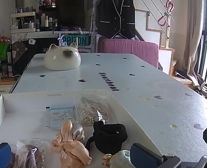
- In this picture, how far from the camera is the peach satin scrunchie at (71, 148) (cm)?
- 25.1cm from the camera.
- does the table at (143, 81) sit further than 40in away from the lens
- No
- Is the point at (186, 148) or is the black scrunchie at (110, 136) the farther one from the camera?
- The point at (186, 148), by depth.
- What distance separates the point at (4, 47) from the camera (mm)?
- The camera is 2136mm from the point at (4, 47).
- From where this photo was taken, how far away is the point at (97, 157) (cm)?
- About 29.3cm.
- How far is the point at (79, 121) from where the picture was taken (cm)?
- Approximately 37.4cm.
